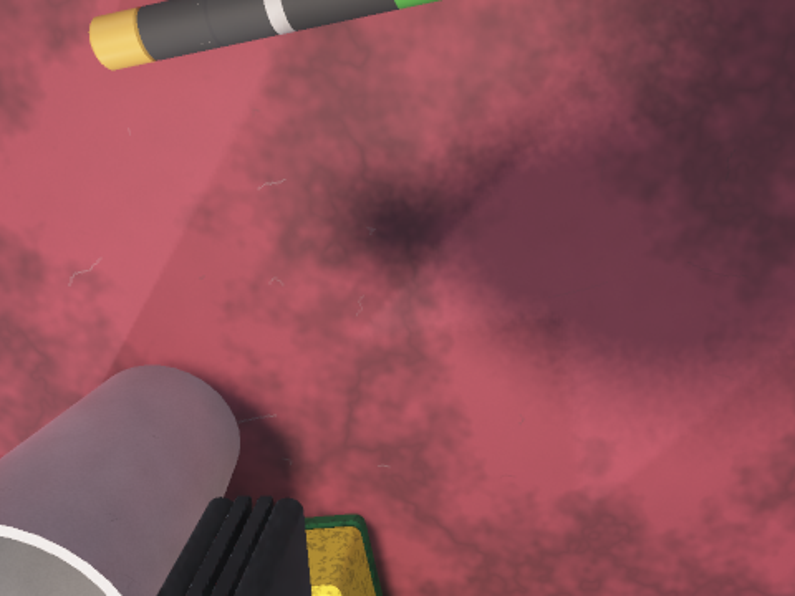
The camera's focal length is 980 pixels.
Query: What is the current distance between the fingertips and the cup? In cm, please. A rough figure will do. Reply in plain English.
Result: The gap is 14 cm.
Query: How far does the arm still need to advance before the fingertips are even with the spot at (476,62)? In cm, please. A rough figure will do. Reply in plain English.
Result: 17 cm forward.
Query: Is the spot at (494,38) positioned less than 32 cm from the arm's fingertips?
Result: yes
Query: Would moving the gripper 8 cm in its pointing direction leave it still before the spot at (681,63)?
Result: yes
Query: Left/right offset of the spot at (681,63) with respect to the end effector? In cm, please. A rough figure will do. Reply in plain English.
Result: It comes to 7 cm to the right.
